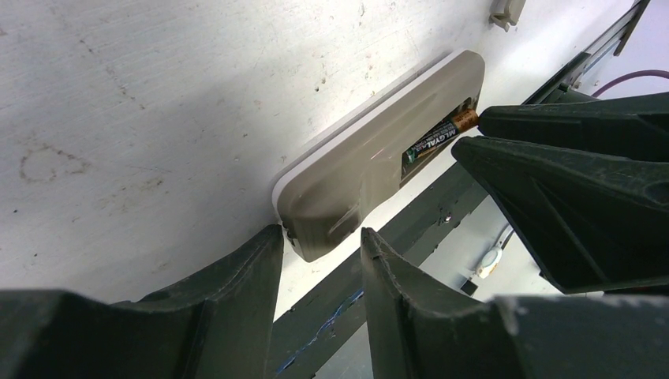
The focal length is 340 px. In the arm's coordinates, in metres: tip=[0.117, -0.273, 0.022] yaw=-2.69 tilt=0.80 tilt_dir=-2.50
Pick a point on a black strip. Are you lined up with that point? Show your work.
Black strip: pixel (312, 331)
Going straight down, the gripper lands at: (320, 232)
Gap right in the image ≈ 0.002 m
Gap up in the image ≈ -0.126 m
Image right, in the arm's axes = (cos(yaw), sin(yaw)) = (cos(-2.69), sin(-2.69)) = (-0.900, -0.436)
Image up, in the arm's axes = (-sin(yaw), cos(yaw)) = (0.436, -0.900)
Move = gap right * image right + gap up * image up = 0.002 * (-0.900, -0.436) + (-0.126) * (0.436, -0.900) = (-0.057, 0.113) m
Goal = tip + move = (0.117, -0.273) + (-0.057, 0.113) = (0.060, -0.160) m
Distance to move = sqrt((-0.057)^2 + 0.113^2) = 0.127 m
Lined up (within 0.02 m)? 0.127 >= 0.02, so no
